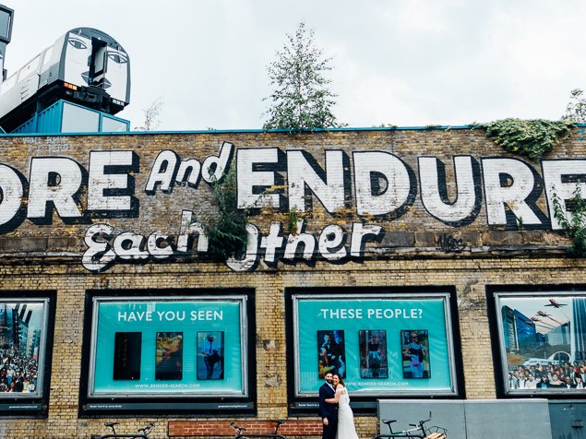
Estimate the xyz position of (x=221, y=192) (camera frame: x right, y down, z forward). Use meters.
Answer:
(-1.78, -0.67, 14.42)

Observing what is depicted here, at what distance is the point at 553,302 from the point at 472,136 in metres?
4.43

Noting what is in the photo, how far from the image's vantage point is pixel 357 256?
14.3 meters

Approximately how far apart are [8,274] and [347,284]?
26.6 ft

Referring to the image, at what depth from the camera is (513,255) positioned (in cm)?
1445

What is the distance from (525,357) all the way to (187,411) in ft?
25.5

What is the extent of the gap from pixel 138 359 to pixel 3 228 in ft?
15.5

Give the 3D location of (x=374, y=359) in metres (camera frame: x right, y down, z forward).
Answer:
(1.84, 3.20, 13.89)

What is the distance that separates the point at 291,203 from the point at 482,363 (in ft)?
18.8

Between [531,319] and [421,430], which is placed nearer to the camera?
[421,430]

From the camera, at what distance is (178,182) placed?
577 inches

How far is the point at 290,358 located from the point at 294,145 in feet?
17.3

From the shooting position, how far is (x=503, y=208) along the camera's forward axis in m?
14.9

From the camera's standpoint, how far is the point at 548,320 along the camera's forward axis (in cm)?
1425

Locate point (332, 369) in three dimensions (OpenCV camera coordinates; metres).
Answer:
(0.89, 3.42, 13.74)

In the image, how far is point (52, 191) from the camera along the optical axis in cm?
1442

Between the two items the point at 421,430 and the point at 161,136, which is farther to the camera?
the point at 161,136

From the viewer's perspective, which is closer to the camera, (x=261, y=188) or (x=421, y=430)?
(x=421, y=430)

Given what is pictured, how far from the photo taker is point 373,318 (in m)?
14.1

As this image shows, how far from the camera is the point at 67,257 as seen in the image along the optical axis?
13897mm

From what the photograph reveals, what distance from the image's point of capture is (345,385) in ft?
45.1
